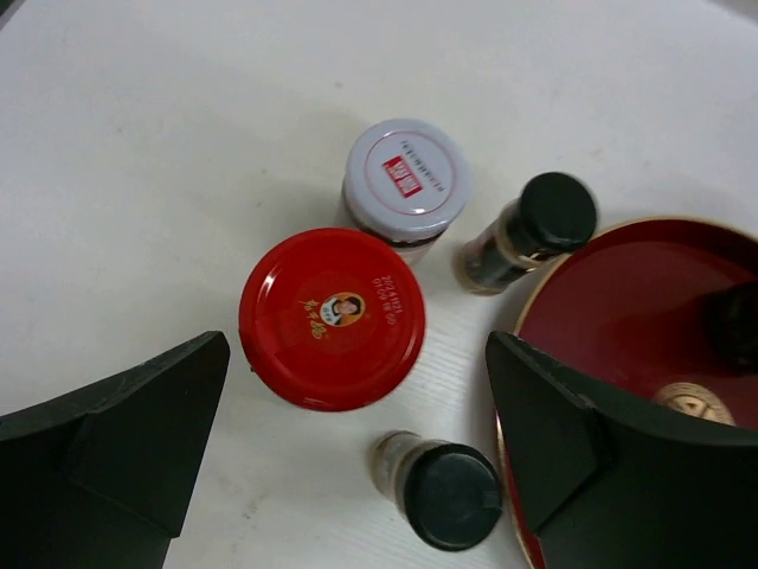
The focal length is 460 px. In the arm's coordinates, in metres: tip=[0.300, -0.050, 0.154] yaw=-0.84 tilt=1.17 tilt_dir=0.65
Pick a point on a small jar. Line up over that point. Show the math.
Small jar: at (406, 186)
Going straight down, the gripper lands at: (350, 347)
Error right in the image ~ 0.031 m
Error up in the image ~ 0.085 m
Image right, in the arm's axes = (cos(yaw), sin(yaw)) = (cos(-0.84), sin(-0.84)) = (0.667, -0.745)
Image up, in the arm's axes = (-sin(yaw), cos(yaw)) = (0.745, 0.667)
Move = error right * image right + error up * image up = 0.031 * (0.667, -0.745) + 0.085 * (0.745, 0.667) = (0.084, 0.034) m
Target = tip + move = (0.300, -0.050) + (0.084, 0.034) = (0.384, -0.016) m
Length of the move = sqrt(0.084**2 + 0.034**2) = 0.091 m
Lined up before the move (within 0.02 m)? 0.091 >= 0.02, so no
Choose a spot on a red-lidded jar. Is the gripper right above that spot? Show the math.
Red-lidded jar: at (333, 320)
Going straight down, the gripper lands at: (350, 347)
Error right in the image ~ -0.006 m
Error up in the image ~ 0.010 m
Image right, in the arm's axes = (cos(yaw), sin(yaw)) = (cos(-0.84), sin(-0.84)) = (0.667, -0.745)
Image up, in the arm's axes = (-sin(yaw), cos(yaw)) = (0.745, 0.667)
Move = error right * image right + error up * image up = -0.006 * (0.667, -0.745) + 0.010 * (0.745, 0.667) = (0.003, 0.011) m
Target = tip + move = (0.300, -0.050) + (0.003, 0.011) = (0.303, -0.039) m
Length of the move = sqrt(0.003**2 + 0.011**2) = 0.011 m
Lined up (within 0.02 m)? 0.011 < 0.02, so yes
